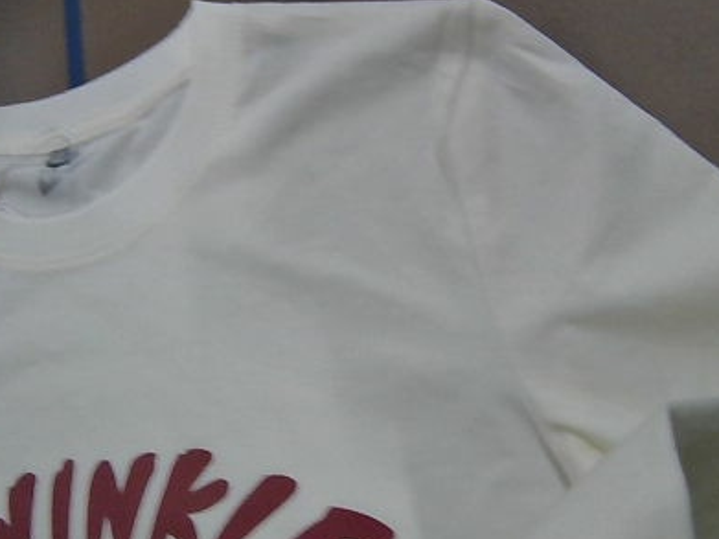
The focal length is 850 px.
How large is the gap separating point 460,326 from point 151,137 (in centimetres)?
17.2

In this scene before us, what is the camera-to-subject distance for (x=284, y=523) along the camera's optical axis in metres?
0.33

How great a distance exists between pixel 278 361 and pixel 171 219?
86 millimetres

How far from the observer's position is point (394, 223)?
1.138 ft

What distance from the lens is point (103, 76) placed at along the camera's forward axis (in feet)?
1.35

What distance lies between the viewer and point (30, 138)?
16.54 inches

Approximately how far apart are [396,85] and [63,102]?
17.2 centimetres

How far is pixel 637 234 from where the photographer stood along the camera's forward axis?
31.5 cm

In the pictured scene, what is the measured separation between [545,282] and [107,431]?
201 millimetres

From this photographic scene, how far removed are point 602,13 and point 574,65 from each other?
0.02 m

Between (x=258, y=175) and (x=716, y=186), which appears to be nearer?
(x=716, y=186)

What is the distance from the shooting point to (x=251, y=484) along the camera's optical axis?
34.3 cm

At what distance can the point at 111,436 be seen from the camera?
1.219 ft

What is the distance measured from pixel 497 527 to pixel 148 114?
240 mm

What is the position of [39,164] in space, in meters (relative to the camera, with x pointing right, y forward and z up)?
(-0.159, 0.415, 0.052)

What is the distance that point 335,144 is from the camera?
363mm

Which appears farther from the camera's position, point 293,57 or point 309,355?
point 293,57

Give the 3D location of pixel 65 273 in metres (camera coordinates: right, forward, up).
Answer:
(-0.141, 0.398, -0.002)

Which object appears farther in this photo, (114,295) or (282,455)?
(114,295)

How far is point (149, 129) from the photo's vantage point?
396mm

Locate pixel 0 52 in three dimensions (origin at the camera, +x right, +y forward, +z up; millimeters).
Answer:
(-187, 437, 113)

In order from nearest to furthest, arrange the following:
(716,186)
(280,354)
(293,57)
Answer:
(716,186) < (280,354) < (293,57)

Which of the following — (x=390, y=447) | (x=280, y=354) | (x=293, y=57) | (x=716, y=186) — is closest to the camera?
(x=716, y=186)
